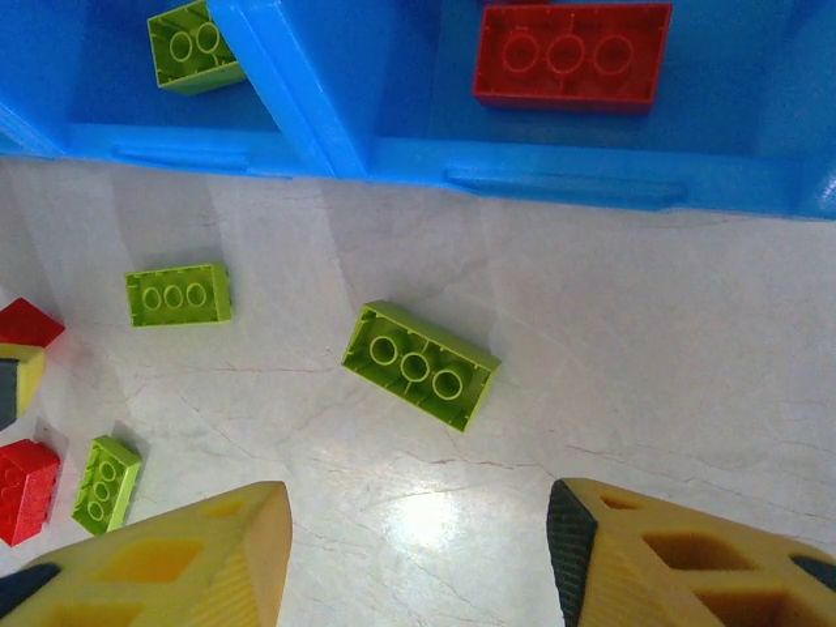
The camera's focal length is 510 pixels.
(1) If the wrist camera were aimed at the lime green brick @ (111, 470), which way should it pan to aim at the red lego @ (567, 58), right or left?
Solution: Right.
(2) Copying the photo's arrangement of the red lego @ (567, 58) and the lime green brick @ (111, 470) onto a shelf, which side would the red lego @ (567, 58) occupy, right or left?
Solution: Right.
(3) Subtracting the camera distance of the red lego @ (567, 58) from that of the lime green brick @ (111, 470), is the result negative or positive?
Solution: Positive.
